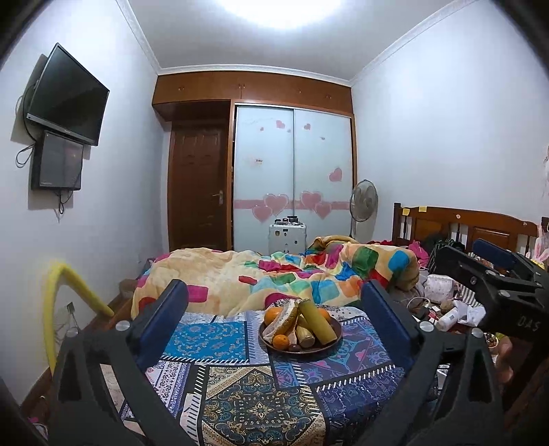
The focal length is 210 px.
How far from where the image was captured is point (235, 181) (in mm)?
2287

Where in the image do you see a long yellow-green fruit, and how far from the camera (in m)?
(317, 321), 0.400 m

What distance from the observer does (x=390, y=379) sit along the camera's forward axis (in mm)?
256

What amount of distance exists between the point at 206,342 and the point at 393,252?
79.9cm

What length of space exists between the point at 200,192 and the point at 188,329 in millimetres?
2547

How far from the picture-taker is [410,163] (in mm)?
1533

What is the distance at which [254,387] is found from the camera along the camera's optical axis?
0.913 feet

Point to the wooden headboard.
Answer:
[459,229]

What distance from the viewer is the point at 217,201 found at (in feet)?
9.245

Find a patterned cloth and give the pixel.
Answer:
[246, 405]

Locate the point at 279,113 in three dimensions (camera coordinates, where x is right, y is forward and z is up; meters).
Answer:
(0.047, 2.279, 1.283)

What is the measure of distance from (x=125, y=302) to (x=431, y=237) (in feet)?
8.215

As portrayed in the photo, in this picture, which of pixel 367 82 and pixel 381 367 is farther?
pixel 367 82

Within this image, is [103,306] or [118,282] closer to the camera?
[103,306]

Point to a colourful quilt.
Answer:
(274, 277)

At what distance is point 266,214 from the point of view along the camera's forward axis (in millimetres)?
2361

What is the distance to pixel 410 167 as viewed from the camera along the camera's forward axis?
5.054 feet

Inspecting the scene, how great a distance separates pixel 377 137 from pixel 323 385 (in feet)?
7.637

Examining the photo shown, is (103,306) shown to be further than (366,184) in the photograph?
No

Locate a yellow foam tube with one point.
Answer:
(52,291)

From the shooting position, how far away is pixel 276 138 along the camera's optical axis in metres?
2.306

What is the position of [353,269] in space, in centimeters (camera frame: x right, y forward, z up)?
(39.1, 98.8, -24.2)
